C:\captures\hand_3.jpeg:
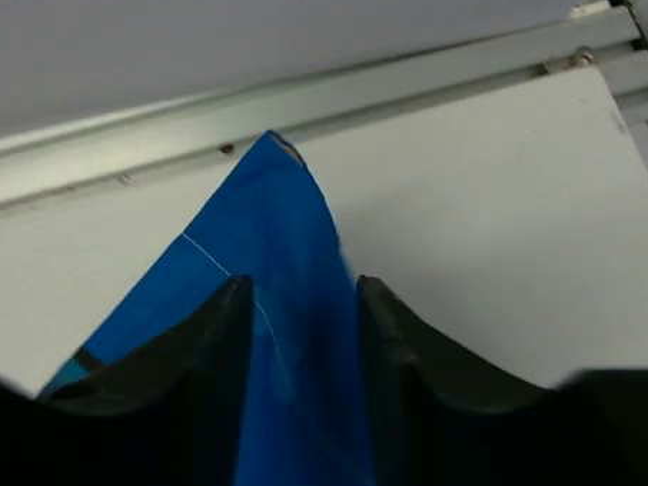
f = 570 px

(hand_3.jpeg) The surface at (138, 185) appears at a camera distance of 27 centimeters.
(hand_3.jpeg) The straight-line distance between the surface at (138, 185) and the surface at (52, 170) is 4 centimeters.
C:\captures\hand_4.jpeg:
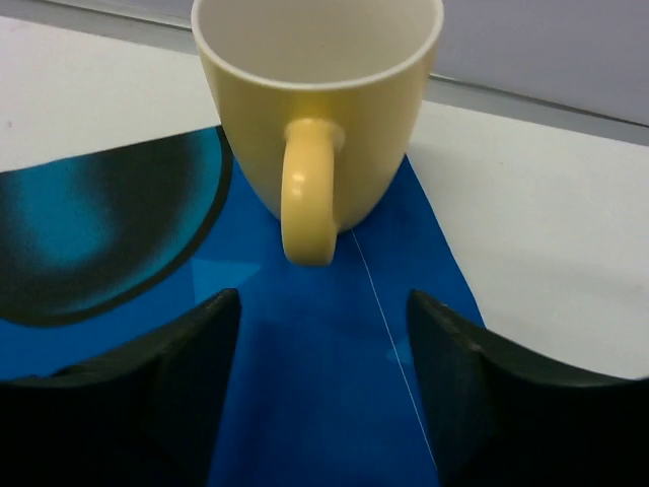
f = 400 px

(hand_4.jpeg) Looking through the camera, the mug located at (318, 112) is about 11 centimeters away.
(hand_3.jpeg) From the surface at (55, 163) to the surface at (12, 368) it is 10 centimeters.
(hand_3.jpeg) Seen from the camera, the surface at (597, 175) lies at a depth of 28 centimeters.
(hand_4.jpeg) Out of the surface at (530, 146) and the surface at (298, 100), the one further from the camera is the surface at (530, 146).
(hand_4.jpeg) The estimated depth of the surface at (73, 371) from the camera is 7 centimeters.
